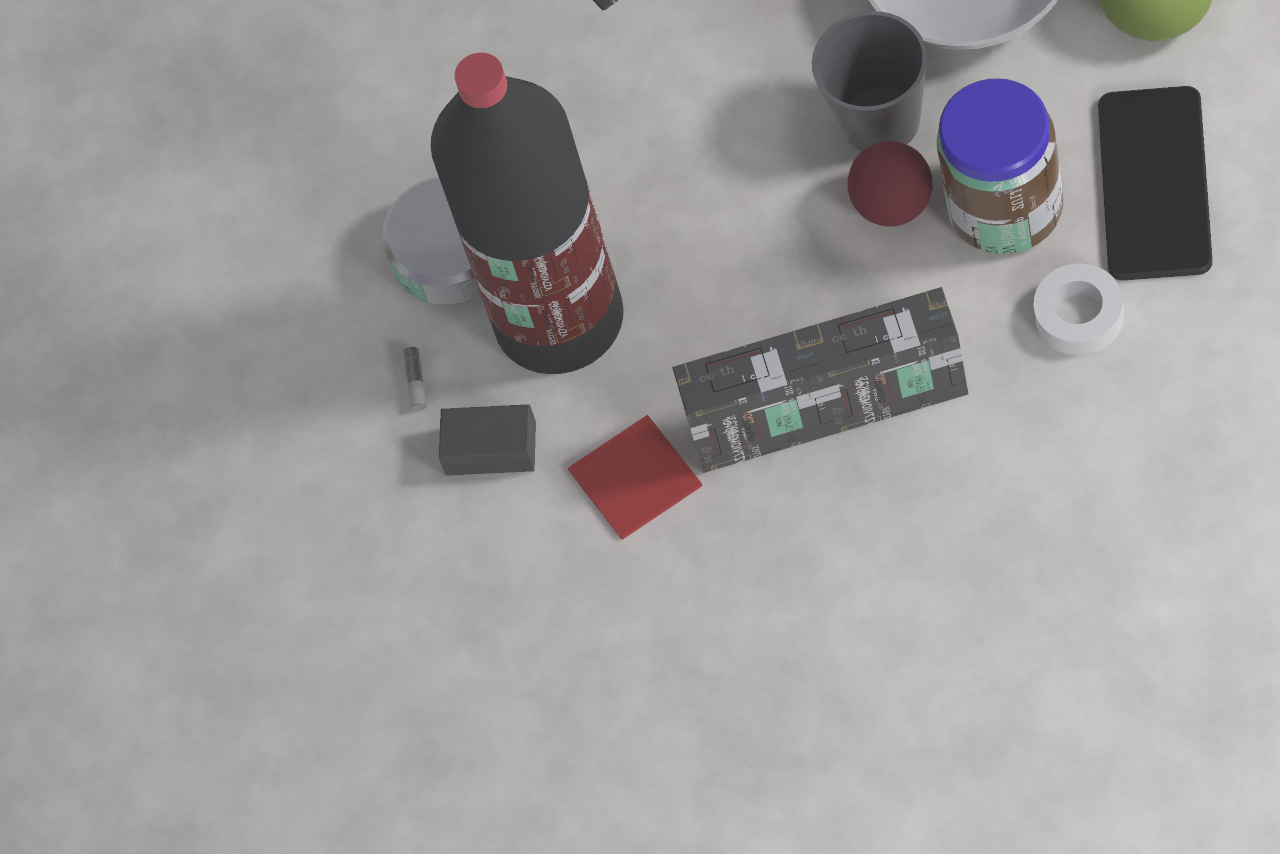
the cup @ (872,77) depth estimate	323cm
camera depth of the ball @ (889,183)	314cm
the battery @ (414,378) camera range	318cm
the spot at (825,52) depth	318cm
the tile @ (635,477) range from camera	313cm
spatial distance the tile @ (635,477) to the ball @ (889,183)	25cm
